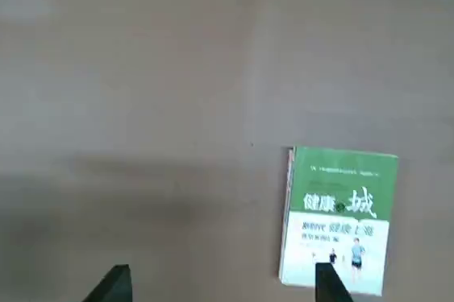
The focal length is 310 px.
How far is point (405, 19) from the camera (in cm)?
55.7
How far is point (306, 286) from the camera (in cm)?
53.8
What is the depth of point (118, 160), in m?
0.578
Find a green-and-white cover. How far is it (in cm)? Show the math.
Location: (339, 190)
Endpoints: (285, 214), (388, 225)
Span in pixels = √((388 - 285)² + (225 - 214)²) = 104 px
Real span ≈ 17.7 cm
Depth = focal length · real span / span in pixels = 310 · 17.7 / 104 = 52.8 cm
